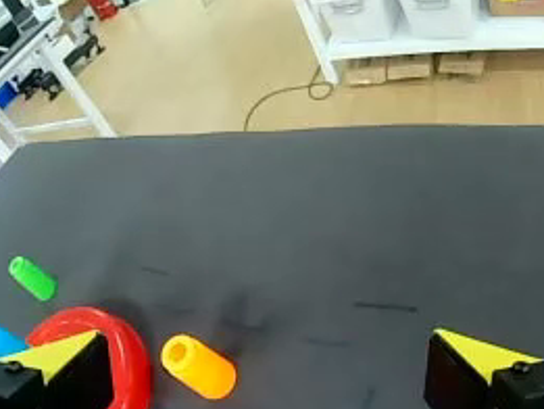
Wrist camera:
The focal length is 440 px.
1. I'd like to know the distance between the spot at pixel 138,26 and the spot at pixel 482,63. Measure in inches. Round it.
approx 114 inches
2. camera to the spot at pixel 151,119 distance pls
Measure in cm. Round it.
Depth: 217 centimetres.
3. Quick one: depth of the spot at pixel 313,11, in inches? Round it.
Approximately 59 inches.
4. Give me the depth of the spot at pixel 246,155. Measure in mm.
I'd say 467 millimetres.
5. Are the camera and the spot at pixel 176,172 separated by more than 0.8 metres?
nope
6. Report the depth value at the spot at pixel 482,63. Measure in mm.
That's 1405 millimetres.
